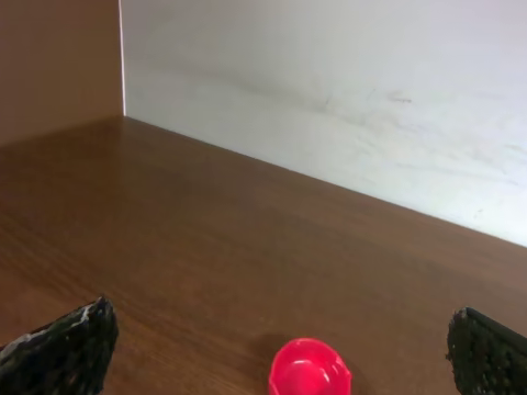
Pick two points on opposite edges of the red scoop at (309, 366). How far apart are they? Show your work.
Real span ≈ 5.7 cm
Edges: (271, 366), (346, 366)
Apparent span = 346 − 271 = 75 px
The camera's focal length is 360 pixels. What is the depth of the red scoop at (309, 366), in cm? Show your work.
Depth = focal length × real span / apparent span = 360 × 5.7 / 75 = 27.4 cm
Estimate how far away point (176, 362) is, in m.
0.28
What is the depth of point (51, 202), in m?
0.42
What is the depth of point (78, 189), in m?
0.46
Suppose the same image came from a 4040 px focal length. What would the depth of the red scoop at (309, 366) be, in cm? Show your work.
Depth = focal length × real span / apparent span = 4040 × 5.7 / 75 = 307.0 cm
